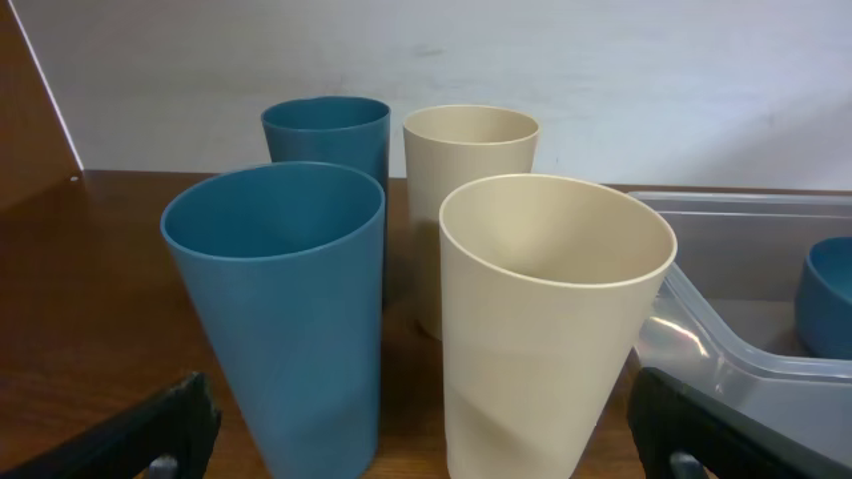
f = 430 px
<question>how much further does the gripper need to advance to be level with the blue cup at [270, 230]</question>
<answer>About 13.7 cm.</answer>
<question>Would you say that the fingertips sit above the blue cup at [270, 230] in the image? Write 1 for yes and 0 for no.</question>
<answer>0.</answer>
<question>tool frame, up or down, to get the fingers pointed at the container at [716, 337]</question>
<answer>Go down.</answer>
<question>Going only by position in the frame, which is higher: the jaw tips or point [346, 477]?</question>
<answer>The jaw tips are higher in the frame.</answer>
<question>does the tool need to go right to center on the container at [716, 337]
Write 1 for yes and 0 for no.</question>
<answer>1</answer>
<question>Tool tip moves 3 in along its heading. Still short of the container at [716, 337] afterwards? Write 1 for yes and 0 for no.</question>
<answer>1</answer>
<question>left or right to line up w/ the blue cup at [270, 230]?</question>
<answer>Left, no doubt.</answer>
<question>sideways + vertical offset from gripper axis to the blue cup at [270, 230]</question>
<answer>Shift 8.2 cm to the left and 2.4 cm down.</answer>
